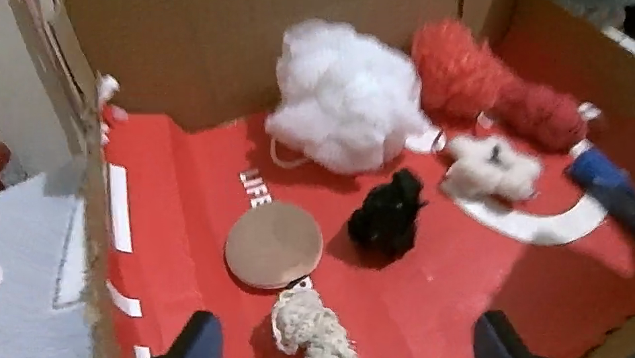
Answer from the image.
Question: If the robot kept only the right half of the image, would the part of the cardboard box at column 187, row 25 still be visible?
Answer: no

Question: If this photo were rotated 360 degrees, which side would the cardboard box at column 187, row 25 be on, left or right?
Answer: left

